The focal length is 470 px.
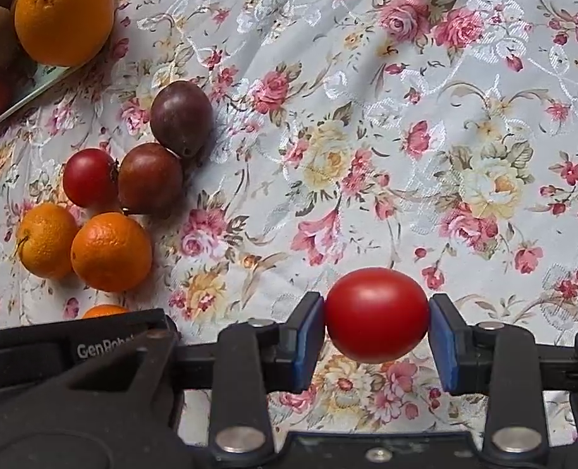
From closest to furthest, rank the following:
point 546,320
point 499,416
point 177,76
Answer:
point 499,416 < point 546,320 < point 177,76

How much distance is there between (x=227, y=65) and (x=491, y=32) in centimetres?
14.3

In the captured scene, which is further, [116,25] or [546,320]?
[116,25]

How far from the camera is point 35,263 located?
23.5 centimetres

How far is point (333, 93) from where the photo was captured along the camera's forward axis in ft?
0.738

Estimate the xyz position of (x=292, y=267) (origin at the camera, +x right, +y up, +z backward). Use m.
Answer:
(0.001, -0.015, -0.222)

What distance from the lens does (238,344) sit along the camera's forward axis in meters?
0.090

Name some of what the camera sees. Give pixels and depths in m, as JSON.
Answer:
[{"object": "red cherry tomato", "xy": [377, 315], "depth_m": 0.121}, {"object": "pale green tray", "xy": [47, 78], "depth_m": 0.296}]

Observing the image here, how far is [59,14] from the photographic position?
0.729ft

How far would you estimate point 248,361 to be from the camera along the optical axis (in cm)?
8.2

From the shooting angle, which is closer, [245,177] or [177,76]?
[245,177]

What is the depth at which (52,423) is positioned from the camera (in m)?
0.061

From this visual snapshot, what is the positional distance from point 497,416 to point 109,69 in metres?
0.289

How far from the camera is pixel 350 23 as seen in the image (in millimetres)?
234

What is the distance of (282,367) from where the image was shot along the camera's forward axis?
9.6cm

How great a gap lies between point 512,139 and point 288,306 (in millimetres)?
132

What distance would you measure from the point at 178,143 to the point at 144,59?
83mm

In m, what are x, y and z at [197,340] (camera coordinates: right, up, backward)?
(-0.047, -0.053, -0.230)
